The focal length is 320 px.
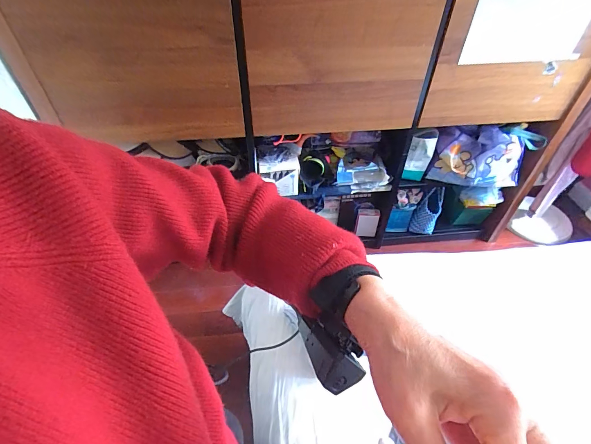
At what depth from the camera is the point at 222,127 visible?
3.933 feet

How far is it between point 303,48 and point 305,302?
98.1 centimetres

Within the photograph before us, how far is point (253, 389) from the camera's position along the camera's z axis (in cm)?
83.5

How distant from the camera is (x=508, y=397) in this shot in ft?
0.519

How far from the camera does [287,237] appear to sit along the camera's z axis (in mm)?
282

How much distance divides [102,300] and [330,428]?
0.683m

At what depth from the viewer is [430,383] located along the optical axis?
0.565ft

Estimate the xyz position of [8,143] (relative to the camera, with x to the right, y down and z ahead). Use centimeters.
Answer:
(-15.3, -4.2, 17.2)

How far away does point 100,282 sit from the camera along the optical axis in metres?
0.181

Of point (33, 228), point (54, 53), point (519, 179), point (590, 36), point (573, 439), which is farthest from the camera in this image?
point (519, 179)

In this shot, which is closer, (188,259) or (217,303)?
(188,259)

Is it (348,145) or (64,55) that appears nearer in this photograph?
(64,55)

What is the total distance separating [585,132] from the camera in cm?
148.3

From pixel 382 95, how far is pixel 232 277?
1.083m

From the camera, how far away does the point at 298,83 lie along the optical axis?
3.620 feet

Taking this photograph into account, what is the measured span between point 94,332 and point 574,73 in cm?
163.9

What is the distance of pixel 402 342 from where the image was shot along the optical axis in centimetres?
19.1

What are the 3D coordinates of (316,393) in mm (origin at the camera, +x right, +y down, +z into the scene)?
(47, 389, 737)

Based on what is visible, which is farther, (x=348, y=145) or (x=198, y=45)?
(x=348, y=145)

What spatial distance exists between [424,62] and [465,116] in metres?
0.311

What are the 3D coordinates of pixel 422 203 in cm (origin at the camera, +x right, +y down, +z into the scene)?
(66.9, -9.6, 170.3)

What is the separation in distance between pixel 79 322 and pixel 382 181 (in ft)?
4.660

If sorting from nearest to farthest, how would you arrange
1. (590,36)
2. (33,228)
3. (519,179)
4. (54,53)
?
1. (33,228)
2. (54,53)
3. (590,36)
4. (519,179)
